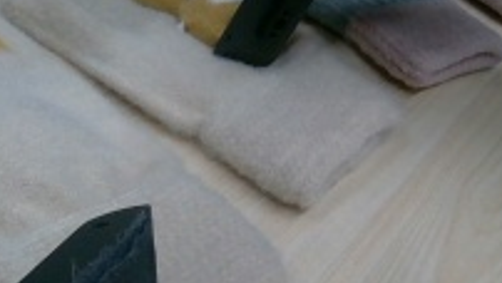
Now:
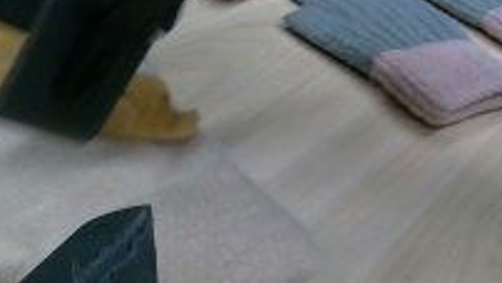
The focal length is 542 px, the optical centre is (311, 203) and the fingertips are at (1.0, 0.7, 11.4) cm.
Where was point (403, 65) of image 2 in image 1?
[381, 25]
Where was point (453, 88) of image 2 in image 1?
[433, 48]
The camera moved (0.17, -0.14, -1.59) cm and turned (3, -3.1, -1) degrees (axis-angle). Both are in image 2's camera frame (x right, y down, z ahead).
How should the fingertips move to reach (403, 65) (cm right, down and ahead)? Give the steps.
Same point in image 1: (381, 25)
Lens distortion: small, but the shift is too small to rely on once the turn is undone
Estimated depth ≈ 28.2 cm
Right of the camera = (x - centre x) · depth / focal length = (403 - 311) · 28.2 / 542 = 4.8 cm
Down from the camera = (y - centre y) · depth / focal length = (65 - 203) · 28.2 / 542 = -7.2 cm
Offset = (right, down, depth) - fingertips = (4.8, -7.2, 28.2) - (1.0, 0.7, 11.4) = (3.8, -7.9, 16.8) cm
Between the fingers? no
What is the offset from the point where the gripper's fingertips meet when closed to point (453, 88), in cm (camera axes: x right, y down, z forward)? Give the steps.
Same point in image 1: (433, 48)
Lens distortion: small
Without the rotation = (433, 48) rotated by (-3, 3.1, 1) degrees = (465, 79)
Shift in x = 465 - 453 = 12 px
Pixels from centre = 465 - 311 = 154 px
Depth = (focal length · move right - pixels from centre · move ahead) / shift = (542 · 0.17 - 154 · (-1.59)) / 12 = (92.14 - (-244.86)) / 12 = 337 / 12 = 28.1 cm
Right of the camera = (x - centre x) · depth / focal length = (453 - 311) · 28.1 / 542 = 7.4 cm
Down from the camera = (y - centre y) · depth / focal length = (88 - 203) · 28.1 / 542 = -6.0 cm
Offset = (right, down, depth) - fingertips = (7.4, -6.0, 28.1) - (1.0, 0.7, 11.4) = (6.4, -6.7, 16.7) cm
Between the fingers? no
